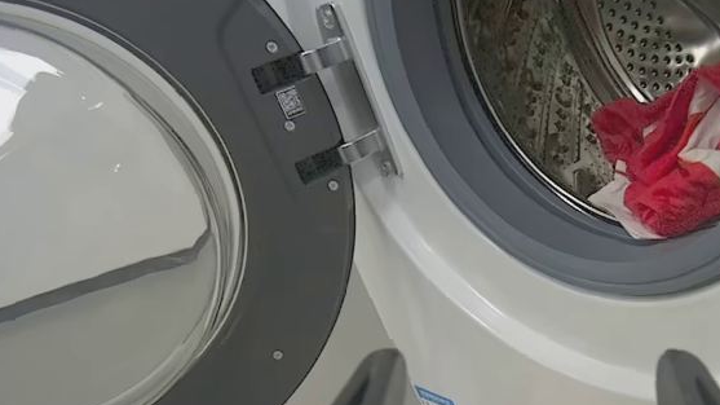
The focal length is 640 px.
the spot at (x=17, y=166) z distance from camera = 43.4 centimetres
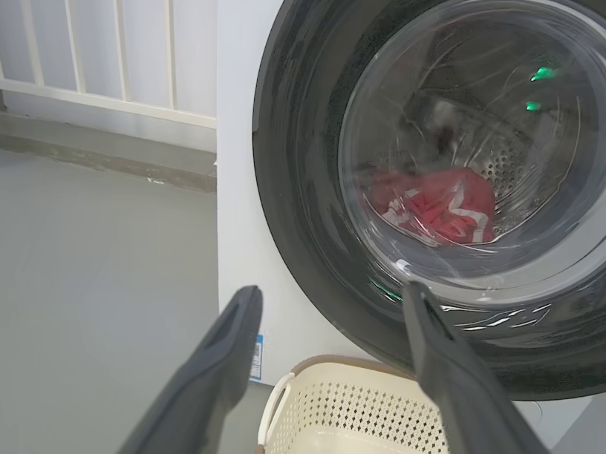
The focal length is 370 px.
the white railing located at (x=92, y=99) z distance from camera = 116.2 centimetres
